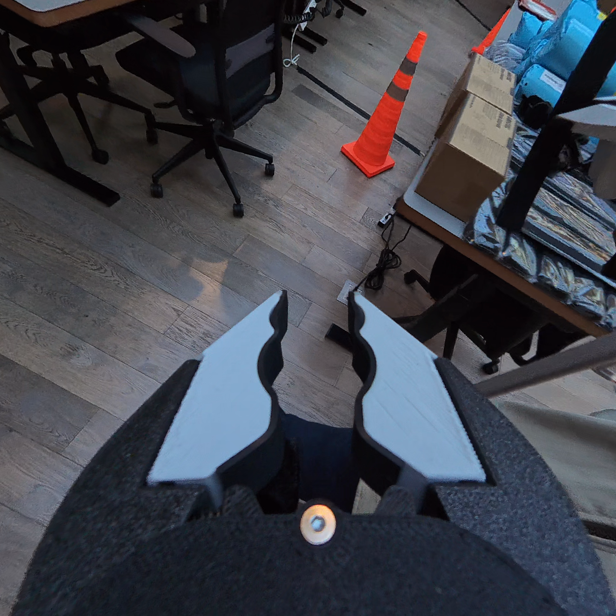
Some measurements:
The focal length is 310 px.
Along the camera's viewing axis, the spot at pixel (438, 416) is 7.2 cm out.
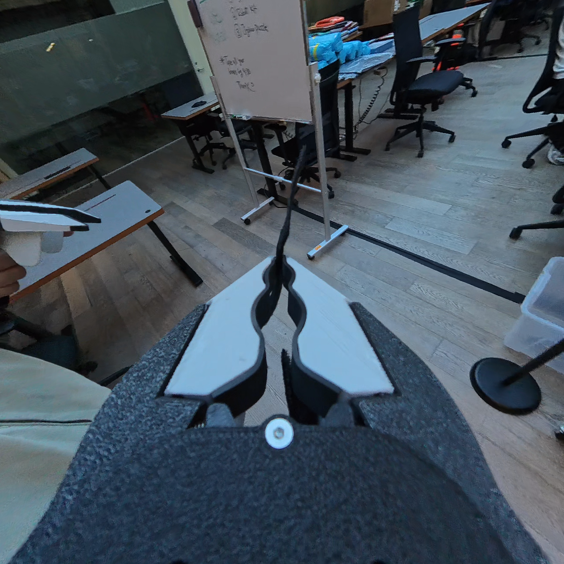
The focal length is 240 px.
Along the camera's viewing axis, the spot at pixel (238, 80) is 153.2 cm out.
